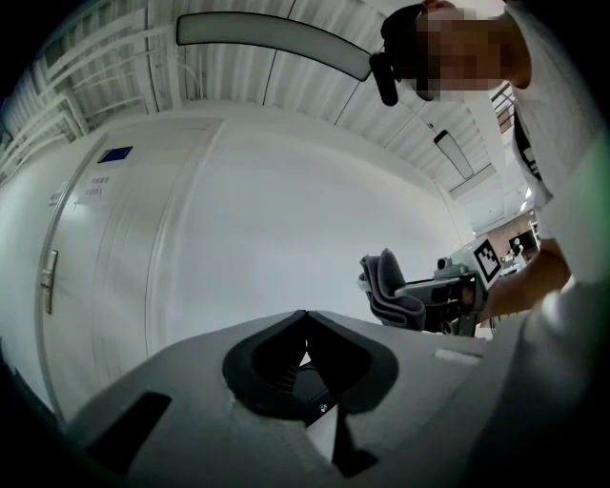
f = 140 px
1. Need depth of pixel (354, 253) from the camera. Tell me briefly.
About 70.0 centimeters.
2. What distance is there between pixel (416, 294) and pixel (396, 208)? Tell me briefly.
That's roughly 109.0 centimeters.
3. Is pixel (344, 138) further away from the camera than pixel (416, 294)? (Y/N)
Y
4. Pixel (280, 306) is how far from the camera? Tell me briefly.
I'd estimate 49.4 centimeters.
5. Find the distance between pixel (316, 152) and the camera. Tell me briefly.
Approximately 90.6 centimeters.
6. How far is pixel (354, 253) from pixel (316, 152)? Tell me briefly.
About 73.0 centimeters, straight-line.
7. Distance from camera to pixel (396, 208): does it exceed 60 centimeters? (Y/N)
Y
